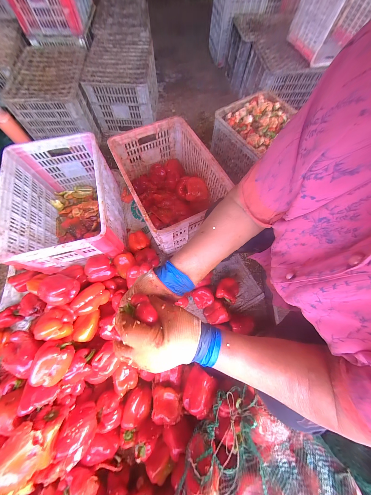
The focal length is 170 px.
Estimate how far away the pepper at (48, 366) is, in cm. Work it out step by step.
Endpoints: (28, 383), (73, 346)
Actual span ≈ 17.4 cm
Span in the image = sqrt((73 - 28)^2 + (383 - 346)^2) = 58 px
Depth = focal length * actual span / span in the image = 170 * 17.4 / 58 = 51.0 cm
